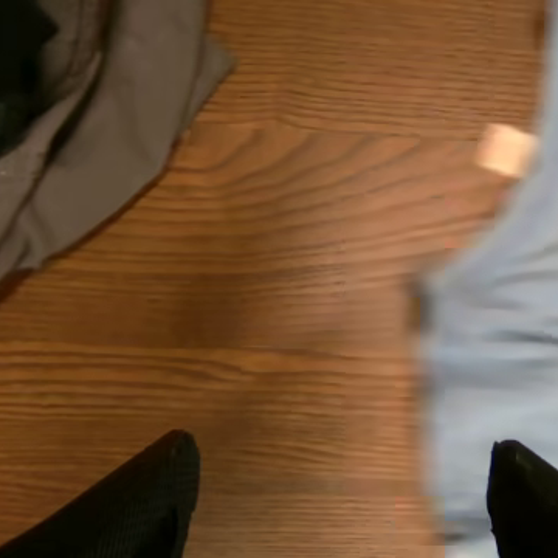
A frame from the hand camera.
Input: From the tips of the fingers, how far is it to the small white tag seen at (509, 149)?
(A) 24.0 cm
(B) 10.5 cm
(C) 15.9 cm
Output: A
